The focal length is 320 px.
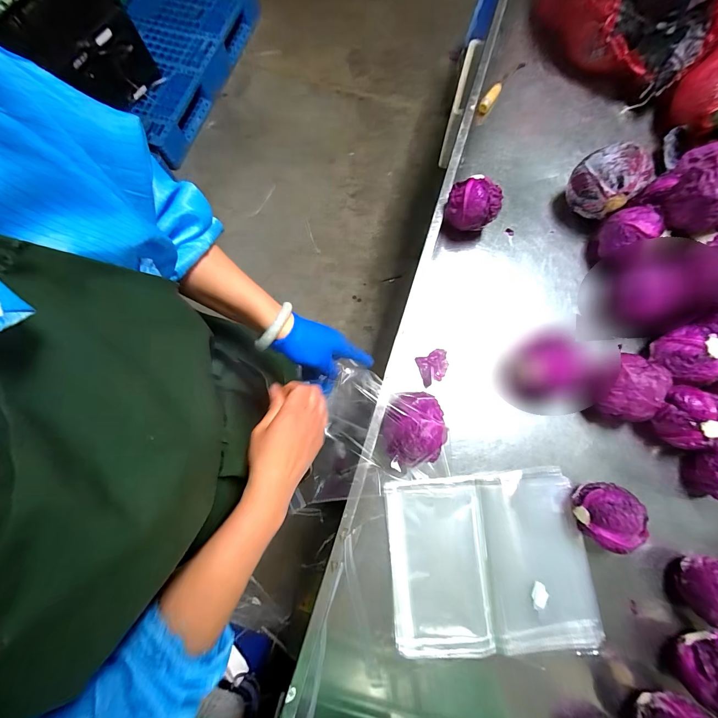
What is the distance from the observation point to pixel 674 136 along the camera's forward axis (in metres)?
0.70

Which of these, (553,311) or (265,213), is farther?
(265,213)

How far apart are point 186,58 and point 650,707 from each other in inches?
98.25

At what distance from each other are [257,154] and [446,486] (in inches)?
69.67

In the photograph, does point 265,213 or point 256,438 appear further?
point 265,213

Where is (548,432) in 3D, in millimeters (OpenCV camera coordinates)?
(363, 141, 621)

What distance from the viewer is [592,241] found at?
2.330ft

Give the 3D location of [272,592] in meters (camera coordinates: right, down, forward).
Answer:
(-0.327, 0.888, 1.231)

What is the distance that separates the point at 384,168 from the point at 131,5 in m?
1.39

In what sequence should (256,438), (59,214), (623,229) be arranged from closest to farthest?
1. (59,214)
2. (256,438)
3. (623,229)

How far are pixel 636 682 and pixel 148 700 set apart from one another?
722mm

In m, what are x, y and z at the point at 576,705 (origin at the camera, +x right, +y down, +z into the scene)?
(0.361, 0.575, 0.539)

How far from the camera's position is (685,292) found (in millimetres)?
540

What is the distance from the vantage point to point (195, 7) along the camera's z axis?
1569mm

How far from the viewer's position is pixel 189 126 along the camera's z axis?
158.9 centimetres

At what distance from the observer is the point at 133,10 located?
153.3cm

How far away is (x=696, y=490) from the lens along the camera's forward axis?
59.0 cm

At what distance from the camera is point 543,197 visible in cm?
73.1

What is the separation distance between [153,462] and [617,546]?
2.167 feet

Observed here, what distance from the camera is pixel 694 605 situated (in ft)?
1.67

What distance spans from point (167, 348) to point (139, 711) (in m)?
0.28

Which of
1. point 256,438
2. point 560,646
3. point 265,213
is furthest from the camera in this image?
point 265,213
